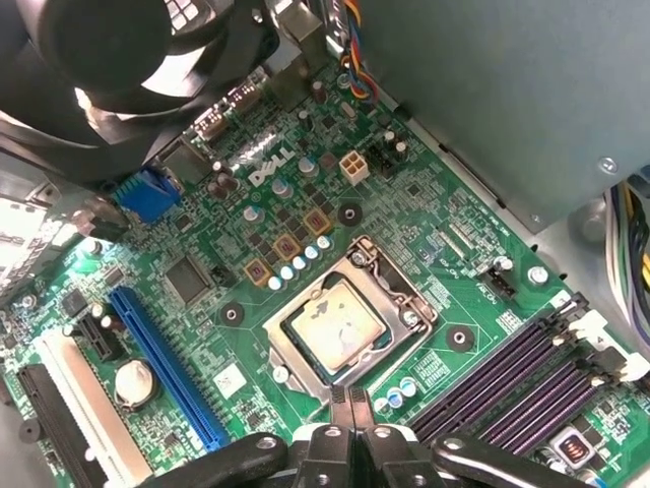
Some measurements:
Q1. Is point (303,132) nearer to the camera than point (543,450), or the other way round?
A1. Point (543,450).

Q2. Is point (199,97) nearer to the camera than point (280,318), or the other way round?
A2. Point (199,97).

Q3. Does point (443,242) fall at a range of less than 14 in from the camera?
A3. Yes.

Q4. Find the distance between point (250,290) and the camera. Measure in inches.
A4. 7.7 in.

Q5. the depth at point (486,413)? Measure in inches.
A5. 6.5 in.

